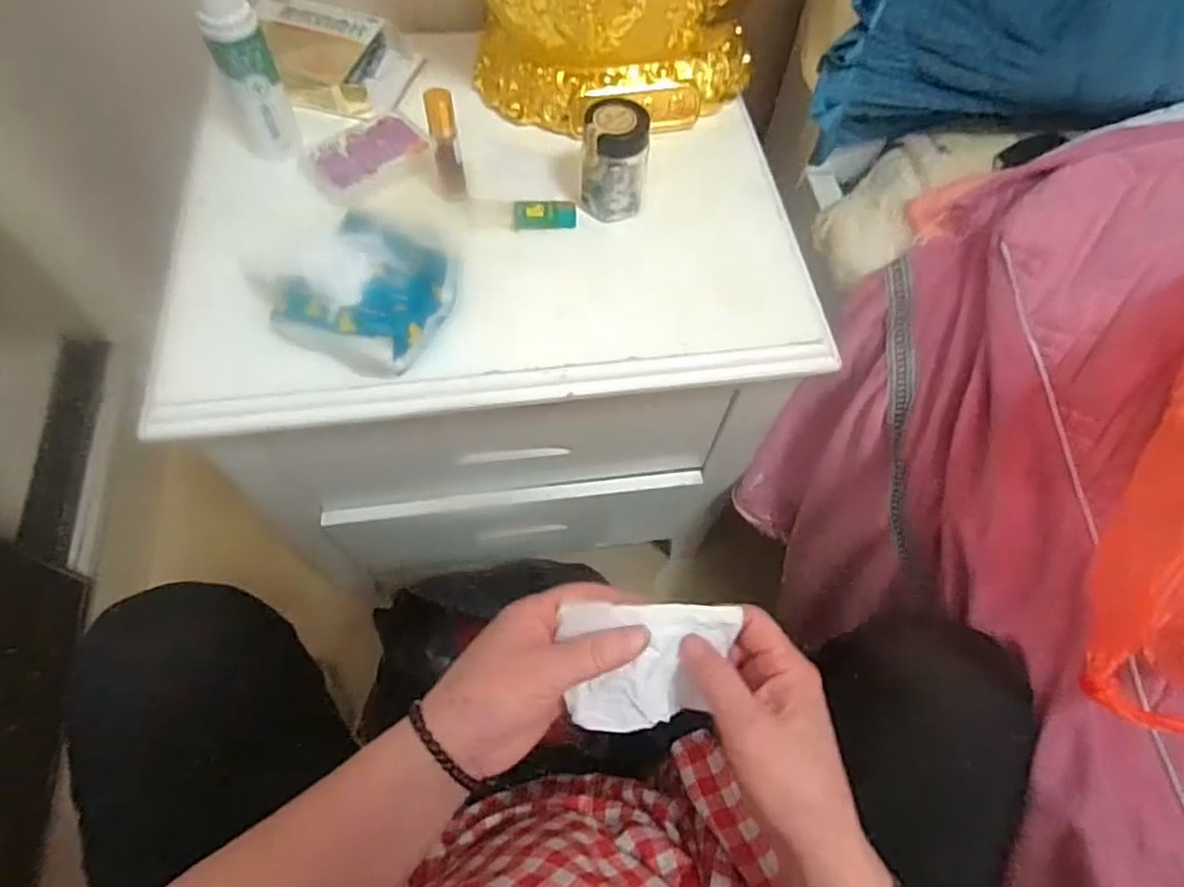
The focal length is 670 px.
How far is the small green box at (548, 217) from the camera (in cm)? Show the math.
Edges: (512, 215), (577, 215)
True span ≈ 4.9 cm
Apparent span = 577 - 512 = 65 px
Distance from the camera = focal length · true span / apparent span = 670 · 4.9 / 65 = 50.5 cm
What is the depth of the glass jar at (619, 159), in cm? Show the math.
Edges: (618, 97), (612, 222)
True span ≈ 9.2 cm
Apparent span = √((618 - 612)² + (222 - 97)²) = 125 px
Distance from the camera = focal length · true span / apparent span = 670 · 9.2 / 125 = 49.3 cm
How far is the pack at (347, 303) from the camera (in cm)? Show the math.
Edges: (262, 280), (421, 351)
True span ≈ 11.7 cm
Apparent span = √((421 - 262)² + (351 - 280)²) = 174 px
Distance from the camera = focal length · true span / apparent span = 670 · 11.7 / 174 = 45.1 cm
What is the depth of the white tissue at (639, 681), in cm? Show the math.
Edges: (555, 635), (739, 633)
True span ≈ 10.2 cm
Apparent span = √((739 - 555)² + (635 - 633)²) = 184 px
Distance from the camera = focal length · true span / apparent span = 670 · 10.2 / 184 = 37.1 cm
